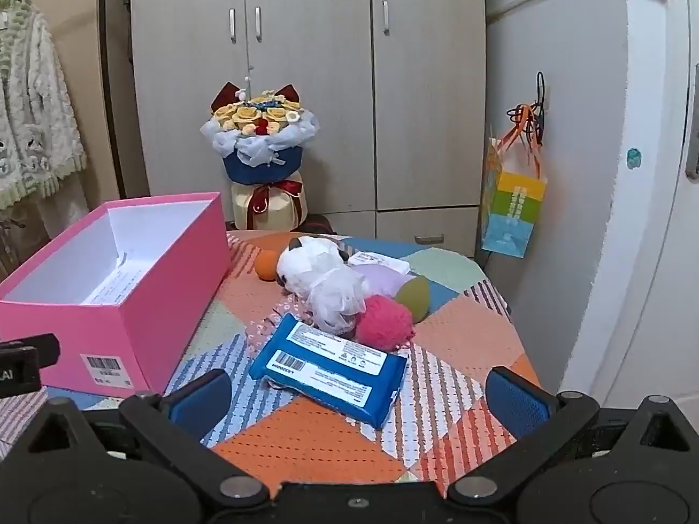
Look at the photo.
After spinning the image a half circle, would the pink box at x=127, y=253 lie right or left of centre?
right

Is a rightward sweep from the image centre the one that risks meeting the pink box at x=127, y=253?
no

